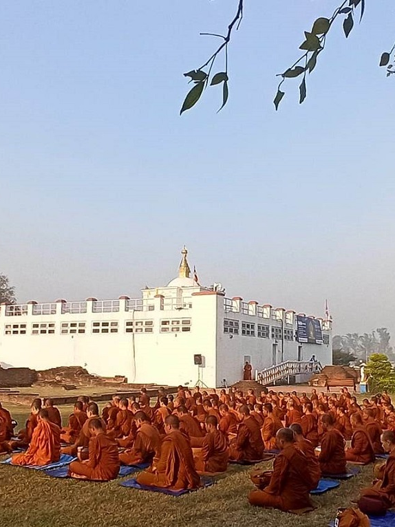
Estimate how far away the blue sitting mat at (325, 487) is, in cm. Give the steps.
Edges: (310, 493), (339, 480)
Actual span ≈ 38.9 cm
Span in the image = √((339 − 310)² + (493 − 480)²) = 32 px
Focal length ≈ 650 px
Depth = focal length × actual span / span in the image = 650 × 38.9 / 32 = 790.2 cm
